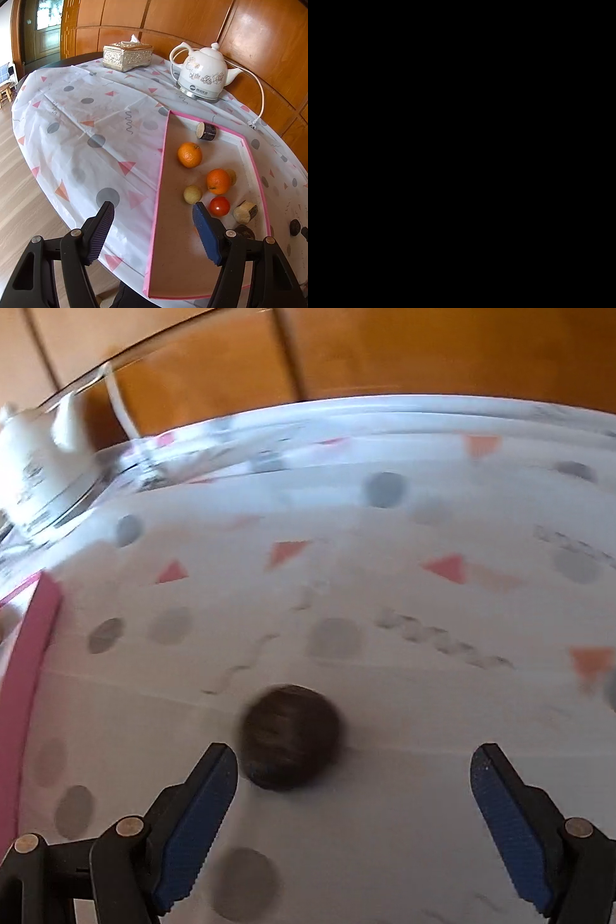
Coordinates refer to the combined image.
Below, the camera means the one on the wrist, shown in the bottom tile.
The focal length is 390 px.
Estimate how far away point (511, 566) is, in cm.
20.4
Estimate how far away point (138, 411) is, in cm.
38.8
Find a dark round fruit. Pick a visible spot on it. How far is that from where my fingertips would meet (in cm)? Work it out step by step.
Where the fingertips would meet: pixel (355, 748), depth ≈ 12.9 cm
Dark round fruit: pixel (292, 737), depth ≈ 14.0 cm
Forward = object depth - fingertip depth = 14.0 - 12.9 = 1.1 cm
Right of the fingertips ≈ -2.3 cm
Down from the fingertips ≈ -0.1 cm
Straight-line distance = √(forward² + right² + down²) = √(1.1² + (-2.3)² + (-0.1)²) = 2.6 cm
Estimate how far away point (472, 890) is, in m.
0.112
